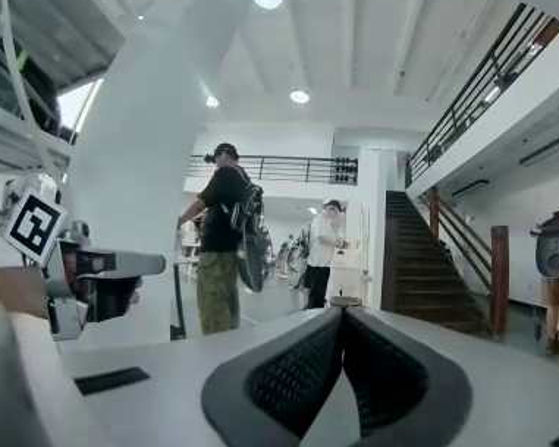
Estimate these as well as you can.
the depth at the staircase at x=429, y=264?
approximately 2.87 m
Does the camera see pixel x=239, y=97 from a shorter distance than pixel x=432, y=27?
no
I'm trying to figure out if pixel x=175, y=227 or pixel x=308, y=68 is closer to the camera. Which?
pixel x=175, y=227
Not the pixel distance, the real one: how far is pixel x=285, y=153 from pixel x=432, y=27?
approximately 5.08 m
